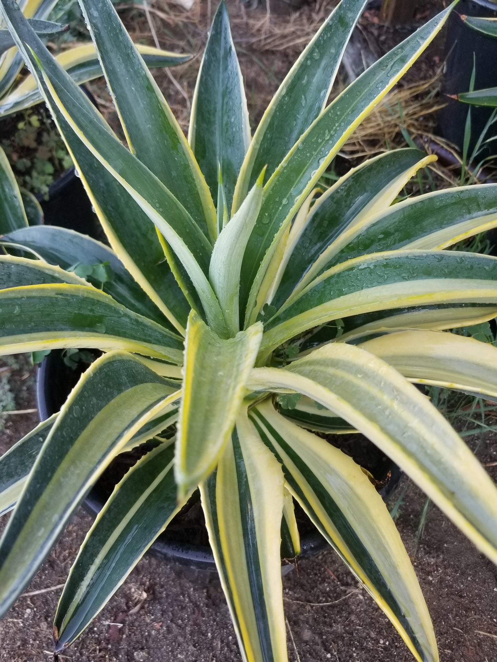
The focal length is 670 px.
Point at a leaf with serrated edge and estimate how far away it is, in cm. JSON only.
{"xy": [117, 541], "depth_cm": 51.8}
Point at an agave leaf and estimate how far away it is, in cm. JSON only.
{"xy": [322, 154], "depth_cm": 48.3}
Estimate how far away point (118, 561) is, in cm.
51.5
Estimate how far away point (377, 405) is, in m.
0.41
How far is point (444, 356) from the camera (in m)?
0.52
